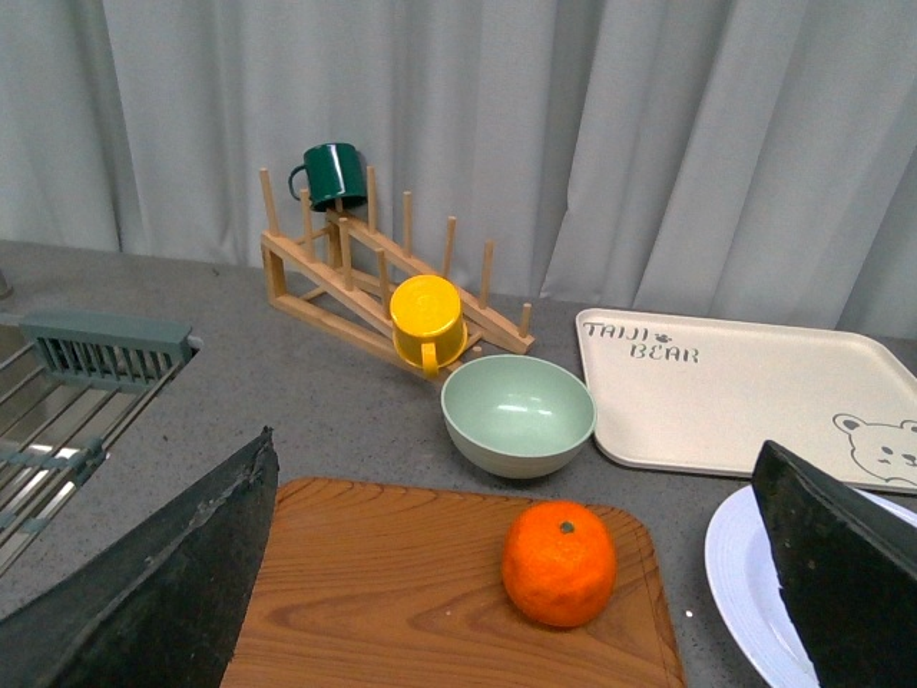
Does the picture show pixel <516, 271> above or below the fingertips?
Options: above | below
above
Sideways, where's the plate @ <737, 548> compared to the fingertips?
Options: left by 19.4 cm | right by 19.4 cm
right by 19.4 cm
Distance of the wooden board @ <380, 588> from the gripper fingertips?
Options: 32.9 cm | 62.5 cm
32.9 cm
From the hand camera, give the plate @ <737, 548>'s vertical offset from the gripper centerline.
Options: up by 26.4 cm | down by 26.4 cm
down by 26.4 cm
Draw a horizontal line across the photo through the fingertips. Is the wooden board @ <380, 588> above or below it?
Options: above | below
below
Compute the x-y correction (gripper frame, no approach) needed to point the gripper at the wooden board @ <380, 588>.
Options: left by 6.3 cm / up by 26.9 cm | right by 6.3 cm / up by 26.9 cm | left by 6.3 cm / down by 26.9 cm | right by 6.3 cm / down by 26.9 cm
left by 6.3 cm / down by 26.9 cm
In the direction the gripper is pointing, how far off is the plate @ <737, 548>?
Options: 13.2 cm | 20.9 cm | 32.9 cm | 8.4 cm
20.9 cm
